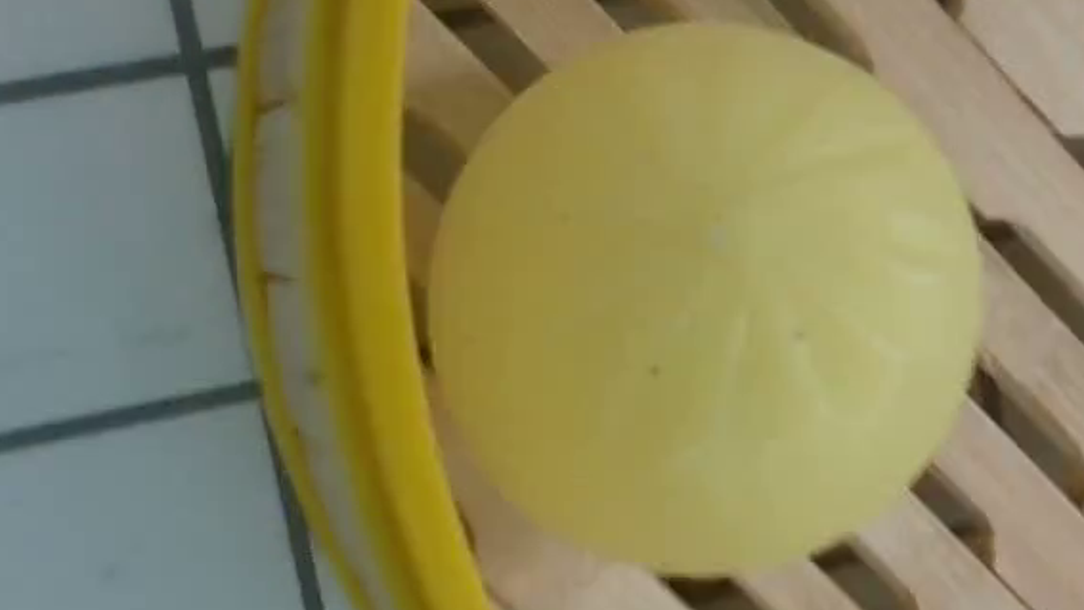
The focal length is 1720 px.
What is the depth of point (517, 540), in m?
0.189
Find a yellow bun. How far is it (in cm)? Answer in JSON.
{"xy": [702, 285], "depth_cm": 16.0}
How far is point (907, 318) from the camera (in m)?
0.164
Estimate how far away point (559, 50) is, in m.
0.179
